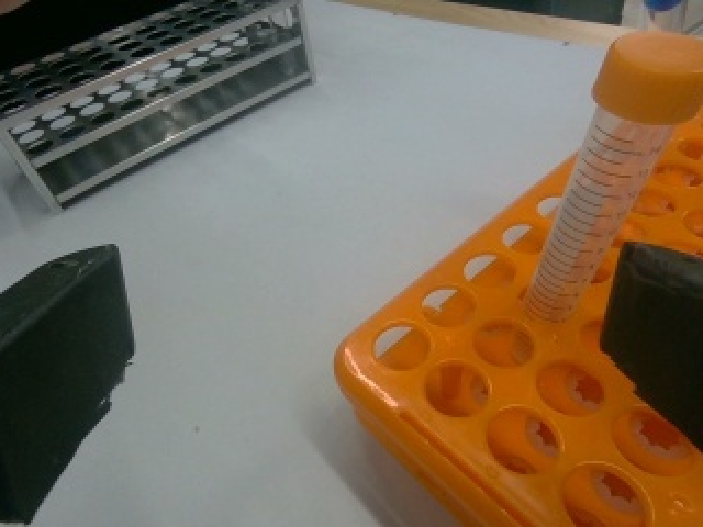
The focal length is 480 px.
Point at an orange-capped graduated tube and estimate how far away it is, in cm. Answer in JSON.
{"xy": [660, 71], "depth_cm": 9.1}
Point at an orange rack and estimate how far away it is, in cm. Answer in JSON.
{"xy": [488, 389], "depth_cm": 13.9}
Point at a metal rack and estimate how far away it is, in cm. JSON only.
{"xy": [104, 104], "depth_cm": 35.4}
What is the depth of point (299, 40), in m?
0.400
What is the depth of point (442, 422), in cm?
13.4
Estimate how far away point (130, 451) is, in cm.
19.8
